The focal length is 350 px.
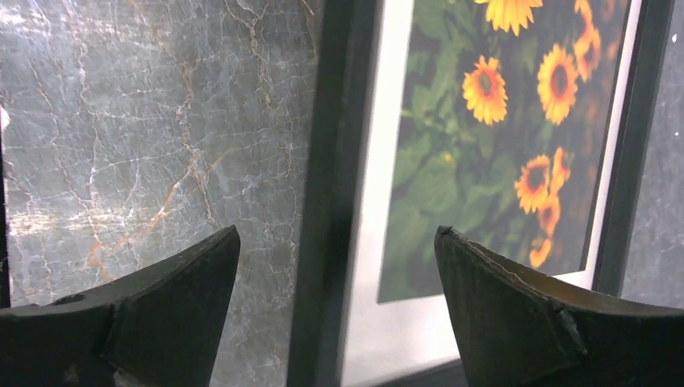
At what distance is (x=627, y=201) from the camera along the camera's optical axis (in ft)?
1.07

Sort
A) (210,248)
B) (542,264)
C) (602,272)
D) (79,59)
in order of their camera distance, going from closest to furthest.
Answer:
(210,248) < (79,59) < (542,264) < (602,272)

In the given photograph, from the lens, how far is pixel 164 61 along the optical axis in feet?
0.68

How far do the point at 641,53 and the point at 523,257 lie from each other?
0.23 m

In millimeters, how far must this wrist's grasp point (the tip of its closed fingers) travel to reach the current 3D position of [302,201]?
99

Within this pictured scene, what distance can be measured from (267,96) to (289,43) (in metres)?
0.04

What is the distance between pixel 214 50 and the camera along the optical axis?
0.22 m

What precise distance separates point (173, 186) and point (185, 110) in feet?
0.16

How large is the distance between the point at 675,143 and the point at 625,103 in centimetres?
11.6

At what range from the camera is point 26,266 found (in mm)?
196

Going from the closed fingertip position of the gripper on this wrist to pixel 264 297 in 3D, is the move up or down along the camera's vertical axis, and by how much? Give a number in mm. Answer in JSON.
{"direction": "down", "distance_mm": 55}

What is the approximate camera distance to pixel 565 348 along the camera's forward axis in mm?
66

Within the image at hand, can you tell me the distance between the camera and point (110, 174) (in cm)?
20.5

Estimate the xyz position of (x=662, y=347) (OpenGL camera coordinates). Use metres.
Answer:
(0.046, -0.022, -0.049)

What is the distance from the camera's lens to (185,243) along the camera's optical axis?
22.3cm

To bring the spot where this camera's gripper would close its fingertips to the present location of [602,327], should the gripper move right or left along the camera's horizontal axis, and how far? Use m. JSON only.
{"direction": "right", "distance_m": 0.044}

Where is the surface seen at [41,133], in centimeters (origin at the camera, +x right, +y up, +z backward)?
(-16.6, 3.4, -19.2)

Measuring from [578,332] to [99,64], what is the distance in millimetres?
246

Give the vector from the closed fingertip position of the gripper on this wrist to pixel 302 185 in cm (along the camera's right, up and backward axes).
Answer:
(-2.5, 2.4, -9.4)

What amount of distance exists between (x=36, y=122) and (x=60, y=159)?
2.2cm

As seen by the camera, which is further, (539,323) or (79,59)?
(79,59)

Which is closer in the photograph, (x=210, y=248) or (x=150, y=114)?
(x=210, y=248)

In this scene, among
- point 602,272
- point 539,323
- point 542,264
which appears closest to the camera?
point 539,323

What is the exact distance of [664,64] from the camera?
0.35 m

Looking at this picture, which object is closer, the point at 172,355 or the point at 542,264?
the point at 172,355

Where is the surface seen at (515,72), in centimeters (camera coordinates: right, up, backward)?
(11.8, 8.2, -23.3)

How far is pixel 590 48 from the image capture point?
28.0 cm
